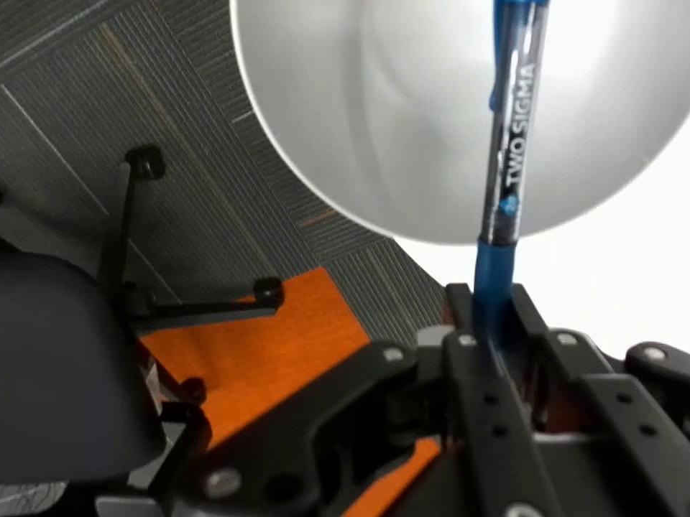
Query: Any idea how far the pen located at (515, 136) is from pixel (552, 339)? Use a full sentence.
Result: A string stretched from the pen located at (515, 136) to pixel (552, 339) would measure 2.0 inches.
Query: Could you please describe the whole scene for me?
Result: A black gripper holds a blue and dark pen over a round, pale grey container on a white surface. To the left, a black office chair on casters stands on a dark striped carpet with an orange section.
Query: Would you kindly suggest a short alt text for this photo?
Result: A robotic gripper holds a pen above a round, pale grey container.
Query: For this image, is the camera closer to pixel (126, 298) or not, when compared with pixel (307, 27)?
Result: no
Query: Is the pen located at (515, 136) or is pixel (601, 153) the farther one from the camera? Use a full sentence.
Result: Out of the pen located at (515, 136) and pixel (601, 153), the one further from the camera is pixel (601, 153).
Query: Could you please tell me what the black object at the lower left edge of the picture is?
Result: An office chair
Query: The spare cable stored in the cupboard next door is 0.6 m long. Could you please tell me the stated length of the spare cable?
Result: The spare cable is stated to be 0.6 m long.
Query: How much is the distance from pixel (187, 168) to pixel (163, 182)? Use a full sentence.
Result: From pixel (187, 168) to pixel (163, 182) it is 2.4 inches.
